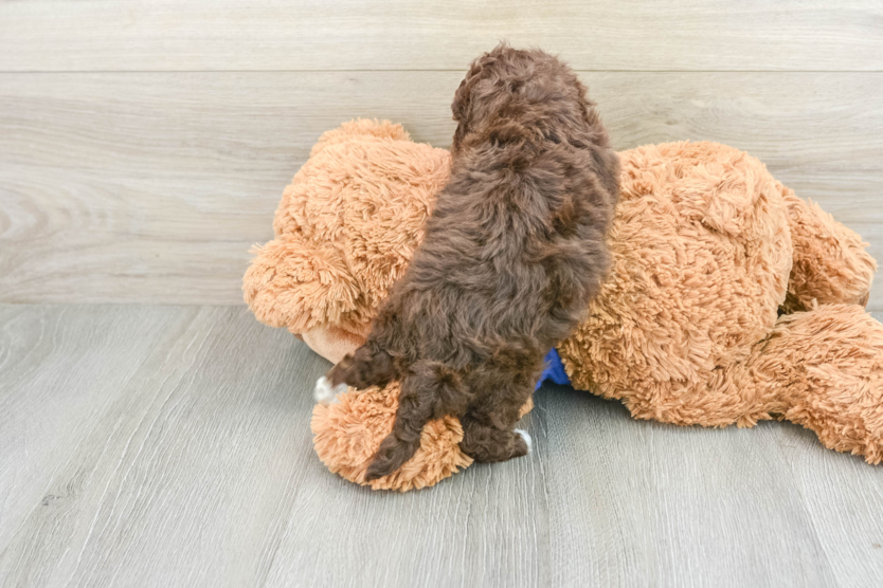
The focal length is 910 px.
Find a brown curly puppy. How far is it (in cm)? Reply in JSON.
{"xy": [496, 260], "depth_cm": 58.9}
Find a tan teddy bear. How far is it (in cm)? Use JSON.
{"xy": [652, 322], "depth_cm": 67.0}
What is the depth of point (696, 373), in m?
0.68
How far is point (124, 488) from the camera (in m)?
0.65
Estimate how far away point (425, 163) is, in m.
0.68
